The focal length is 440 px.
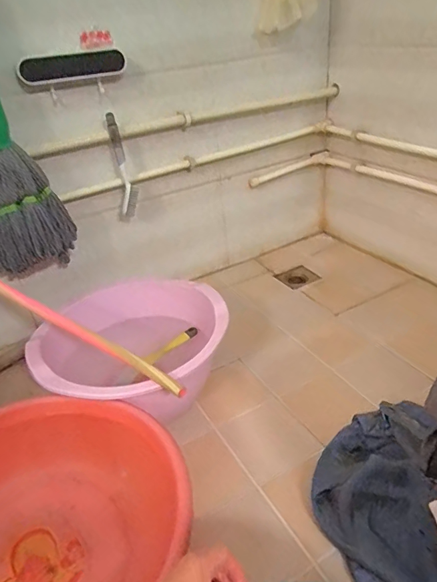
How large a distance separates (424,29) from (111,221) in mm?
884

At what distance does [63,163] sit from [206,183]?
1.334ft

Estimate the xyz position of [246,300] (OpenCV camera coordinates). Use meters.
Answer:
(0.078, 0.027, 1.228)

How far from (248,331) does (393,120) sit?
70.3 centimetres

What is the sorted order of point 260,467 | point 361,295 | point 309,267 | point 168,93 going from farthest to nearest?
point 309,267 > point 361,295 > point 168,93 > point 260,467

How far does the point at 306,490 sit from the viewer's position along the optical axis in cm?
72.5

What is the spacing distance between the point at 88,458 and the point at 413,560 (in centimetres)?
49.8

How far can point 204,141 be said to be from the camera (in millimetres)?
1177

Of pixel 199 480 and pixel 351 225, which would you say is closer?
pixel 199 480

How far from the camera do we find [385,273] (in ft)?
4.31

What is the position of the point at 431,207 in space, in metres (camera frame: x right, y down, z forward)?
(0.561, -0.219, 1.153)

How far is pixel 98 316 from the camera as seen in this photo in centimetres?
103.2

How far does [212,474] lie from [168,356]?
0.850 ft

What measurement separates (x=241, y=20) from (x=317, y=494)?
1067mm

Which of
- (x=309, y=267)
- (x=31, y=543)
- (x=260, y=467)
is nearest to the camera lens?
(x=31, y=543)

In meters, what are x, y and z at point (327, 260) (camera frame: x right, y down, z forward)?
(0.352, -0.098, 1.421)

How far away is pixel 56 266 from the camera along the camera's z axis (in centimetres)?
112.6

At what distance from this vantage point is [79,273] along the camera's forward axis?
3.892ft

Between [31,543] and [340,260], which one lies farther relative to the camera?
[340,260]

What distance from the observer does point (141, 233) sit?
1217 millimetres

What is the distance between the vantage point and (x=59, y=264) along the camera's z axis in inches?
43.84

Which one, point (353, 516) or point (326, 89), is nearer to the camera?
point (353, 516)

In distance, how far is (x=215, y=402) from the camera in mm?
902
